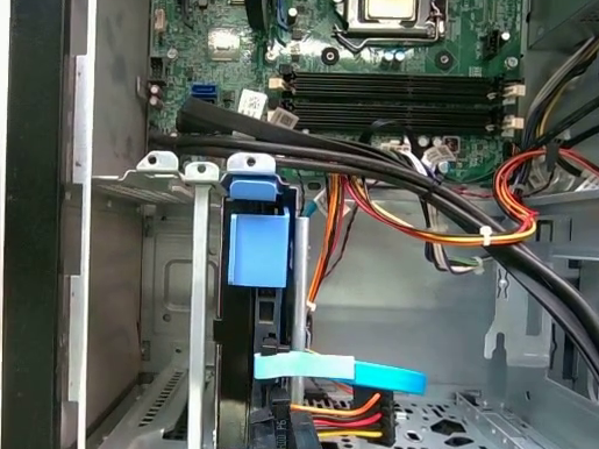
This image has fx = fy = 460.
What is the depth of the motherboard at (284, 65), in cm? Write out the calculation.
Physical span ≈ 24.5 cm
Edge pixels: (150, 62), (520, 72)
Span in pixels = √((520 - 150)² + (72 - 62)²) = 370 px
Distance from the camera = focal length × physical span / span in pixels = 460 × 24.5 / 370 = 30.5 cm
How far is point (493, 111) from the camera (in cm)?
29.3
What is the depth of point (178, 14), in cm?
30.7
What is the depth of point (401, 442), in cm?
25.1
